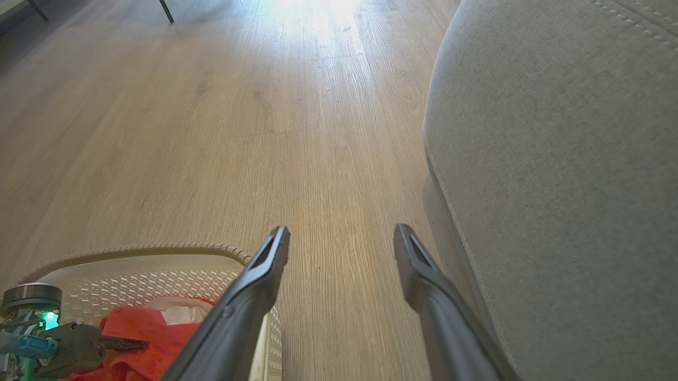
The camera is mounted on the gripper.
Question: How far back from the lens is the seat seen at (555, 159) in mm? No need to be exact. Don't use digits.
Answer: One hundred fifty-nine millimetres.

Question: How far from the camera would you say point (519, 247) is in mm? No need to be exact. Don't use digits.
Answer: One hundred ninety-eight millimetres.

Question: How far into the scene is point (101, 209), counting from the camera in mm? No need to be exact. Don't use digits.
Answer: Four hundred ninety-six millimetres.

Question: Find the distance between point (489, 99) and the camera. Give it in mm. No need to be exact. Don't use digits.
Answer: Two hundred sixteen millimetres.

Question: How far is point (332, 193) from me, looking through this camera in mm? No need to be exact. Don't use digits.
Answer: Four hundred sixty-five millimetres.

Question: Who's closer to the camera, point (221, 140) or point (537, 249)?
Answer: Point (537, 249).

